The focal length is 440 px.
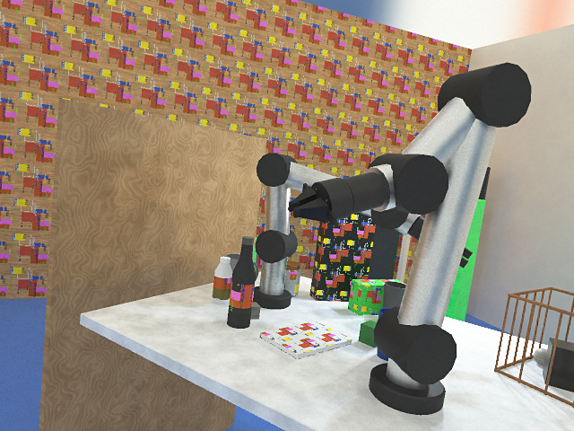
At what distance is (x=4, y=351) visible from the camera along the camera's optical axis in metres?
2.324

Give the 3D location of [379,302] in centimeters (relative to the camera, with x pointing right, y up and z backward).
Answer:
(28.7, -26.8, -136.0)

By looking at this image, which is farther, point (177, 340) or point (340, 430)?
point (177, 340)

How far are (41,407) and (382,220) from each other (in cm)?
105.0

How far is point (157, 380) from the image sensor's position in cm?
150.8

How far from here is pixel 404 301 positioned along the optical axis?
33.58 inches

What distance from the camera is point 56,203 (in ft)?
3.625

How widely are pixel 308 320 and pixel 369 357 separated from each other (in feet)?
0.804

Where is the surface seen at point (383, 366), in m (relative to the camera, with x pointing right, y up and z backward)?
(0.201, -0.315, -0.917)

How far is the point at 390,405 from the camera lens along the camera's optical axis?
0.822 meters

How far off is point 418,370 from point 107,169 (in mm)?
937

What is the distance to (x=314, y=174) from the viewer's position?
49.23 inches

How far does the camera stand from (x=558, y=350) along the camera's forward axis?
1.003 metres

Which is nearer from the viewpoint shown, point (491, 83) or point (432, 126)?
point (491, 83)

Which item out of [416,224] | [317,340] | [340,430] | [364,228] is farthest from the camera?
[364,228]

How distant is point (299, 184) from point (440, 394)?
0.656 m

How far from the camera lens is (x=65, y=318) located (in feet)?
3.859
